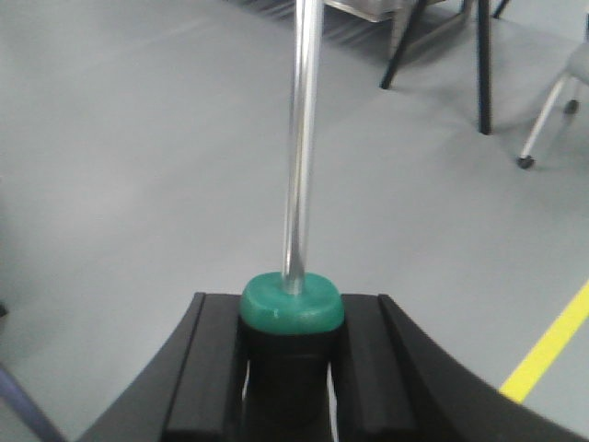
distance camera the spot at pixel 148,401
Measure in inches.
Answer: Roughly 3.0 in from the viewpoint.
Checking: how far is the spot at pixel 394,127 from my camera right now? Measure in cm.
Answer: About 203.5 cm from the camera.
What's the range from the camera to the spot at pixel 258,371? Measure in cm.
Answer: 10.5 cm, roughly.
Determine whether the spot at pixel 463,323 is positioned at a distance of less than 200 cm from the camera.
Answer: Yes
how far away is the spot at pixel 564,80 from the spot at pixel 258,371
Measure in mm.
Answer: That's roughly 1831 mm.
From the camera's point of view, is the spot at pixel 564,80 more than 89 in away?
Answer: No
